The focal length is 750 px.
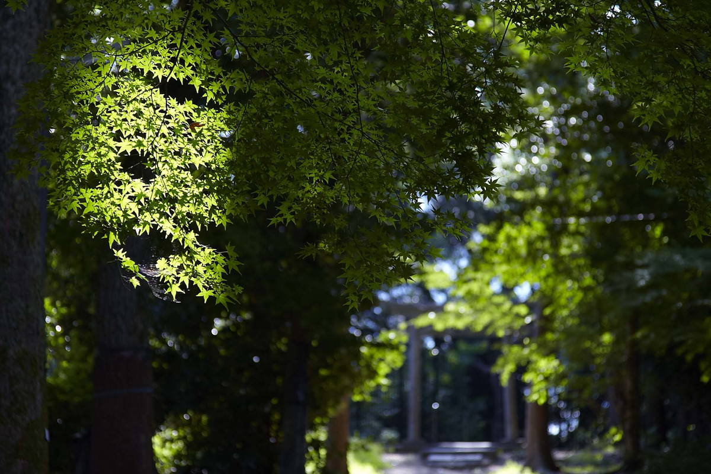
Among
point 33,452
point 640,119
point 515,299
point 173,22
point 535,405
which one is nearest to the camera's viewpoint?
point 173,22

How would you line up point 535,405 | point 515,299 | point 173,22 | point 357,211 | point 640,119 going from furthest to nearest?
point 515,299 → point 535,405 → point 640,119 → point 357,211 → point 173,22

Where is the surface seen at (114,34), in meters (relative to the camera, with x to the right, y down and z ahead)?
(-1.15, -0.96, 3.55)

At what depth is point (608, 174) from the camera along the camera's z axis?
1064 cm

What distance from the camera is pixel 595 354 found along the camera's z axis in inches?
455

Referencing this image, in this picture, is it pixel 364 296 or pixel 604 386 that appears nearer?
pixel 364 296

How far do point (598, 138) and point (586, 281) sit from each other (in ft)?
7.13

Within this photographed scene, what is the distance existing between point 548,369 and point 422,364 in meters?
13.8

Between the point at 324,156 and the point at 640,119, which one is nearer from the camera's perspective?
the point at 324,156

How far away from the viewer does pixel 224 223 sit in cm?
370

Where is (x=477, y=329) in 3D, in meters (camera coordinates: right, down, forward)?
(2.20, 1.66, 13.44)

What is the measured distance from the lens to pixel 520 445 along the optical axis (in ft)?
66.8

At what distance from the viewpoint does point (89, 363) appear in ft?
30.2

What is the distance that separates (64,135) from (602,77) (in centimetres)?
270

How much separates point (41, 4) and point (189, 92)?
200cm

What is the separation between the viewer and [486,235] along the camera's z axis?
11609 millimetres

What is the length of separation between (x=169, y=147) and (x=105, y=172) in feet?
1.11

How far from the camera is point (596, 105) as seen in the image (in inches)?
424

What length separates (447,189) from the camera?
367cm

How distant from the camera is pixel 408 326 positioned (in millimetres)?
20297

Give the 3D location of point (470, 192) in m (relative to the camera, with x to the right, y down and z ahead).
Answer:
(0.56, -0.22, 3.66)

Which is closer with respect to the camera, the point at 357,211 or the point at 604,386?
the point at 357,211

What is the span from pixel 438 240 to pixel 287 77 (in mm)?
17070
